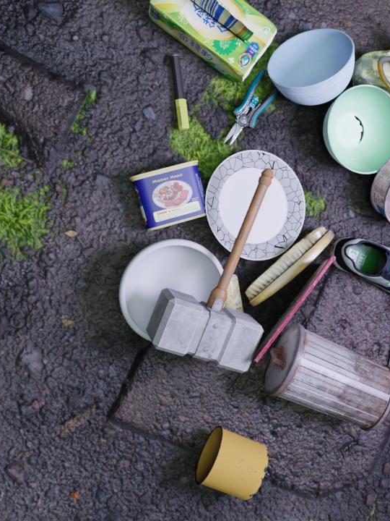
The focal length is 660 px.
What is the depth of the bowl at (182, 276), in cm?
110.2
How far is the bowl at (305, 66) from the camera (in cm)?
113.4
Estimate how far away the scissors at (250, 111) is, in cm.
115.3
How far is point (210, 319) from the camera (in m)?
1.007
